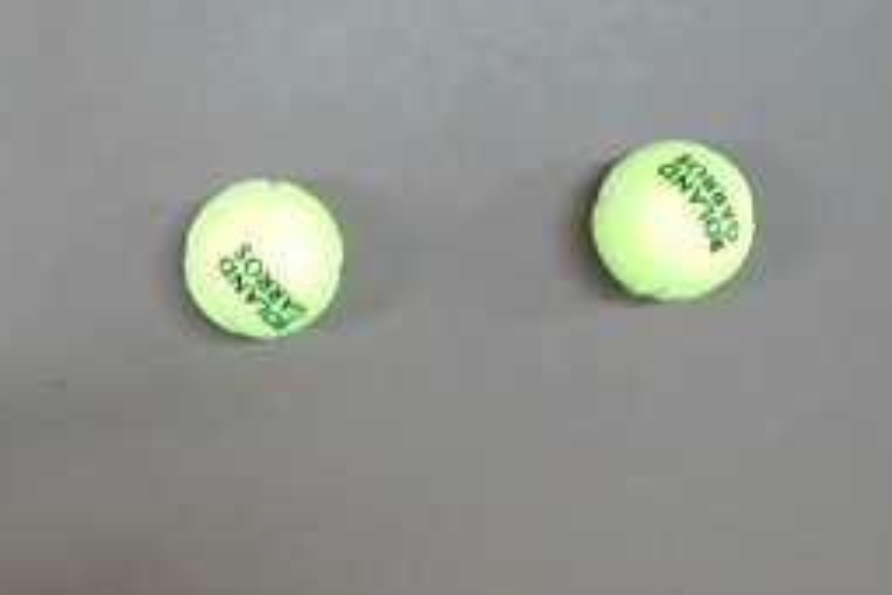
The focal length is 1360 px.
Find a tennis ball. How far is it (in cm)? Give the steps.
Location: (267, 236)
Opposite edges: (264, 180), (264, 337)
Apparent span = 337 - 180 = 157 px
Actual span ≈ 6.6 cm
Distance = focal length · actual span / apparent span = 1360 · 6.6 / 157 = 57.2 cm
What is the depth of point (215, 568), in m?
0.652
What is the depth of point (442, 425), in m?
0.640
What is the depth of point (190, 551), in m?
0.650
